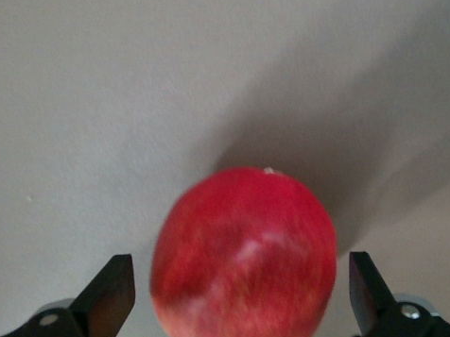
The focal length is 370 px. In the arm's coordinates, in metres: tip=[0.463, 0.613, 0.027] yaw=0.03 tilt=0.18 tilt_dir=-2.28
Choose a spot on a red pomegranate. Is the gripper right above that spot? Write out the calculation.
Red pomegranate: at (243, 256)
Going straight down, the gripper lands at: (241, 259)
Offset right in the picture ~ 0.007 m
Offset up in the picture ~ 0.023 m
Picture right, in the arm's axes = (cos(yaw), sin(yaw)) = (cos(0.03), sin(0.03)) = (1.000, 0.030)
Picture up, in the arm's axes = (-sin(yaw), cos(yaw)) = (-0.030, 1.000)
Move = offset right * picture right + offset up * picture up = 0.007 * (1.000, 0.030) + 0.023 * (-0.030, 1.000) = (0.006, 0.023) m
New position = tip + move = (0.463, 0.613) + (0.006, 0.023) = (0.469, 0.636) m
Distance to move = sqrt(0.006**2 + 0.023**2) = 0.024 m
Lined up (within 0.02 m)? 0.024 >= 0.02, so no
